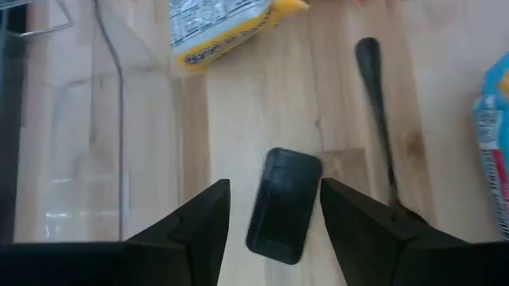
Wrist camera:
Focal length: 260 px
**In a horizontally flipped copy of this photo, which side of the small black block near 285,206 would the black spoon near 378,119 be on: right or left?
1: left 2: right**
1

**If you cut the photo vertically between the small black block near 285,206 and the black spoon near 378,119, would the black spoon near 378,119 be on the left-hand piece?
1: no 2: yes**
1

